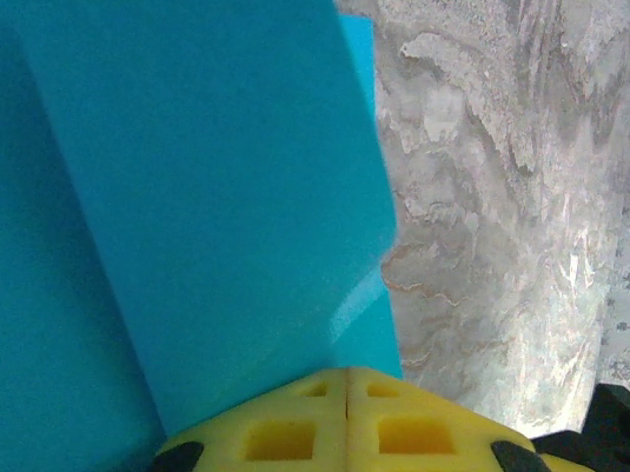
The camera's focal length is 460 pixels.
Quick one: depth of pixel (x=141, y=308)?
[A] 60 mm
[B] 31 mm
[A]
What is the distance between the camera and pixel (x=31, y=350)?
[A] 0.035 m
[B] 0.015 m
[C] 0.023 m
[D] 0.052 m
[D]
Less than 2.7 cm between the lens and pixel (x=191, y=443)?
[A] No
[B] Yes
[A]
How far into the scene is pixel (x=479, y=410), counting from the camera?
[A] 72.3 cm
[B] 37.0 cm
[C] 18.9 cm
[C]
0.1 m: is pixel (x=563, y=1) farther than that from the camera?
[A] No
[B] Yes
[B]
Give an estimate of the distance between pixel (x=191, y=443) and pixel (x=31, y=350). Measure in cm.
2.5 cm
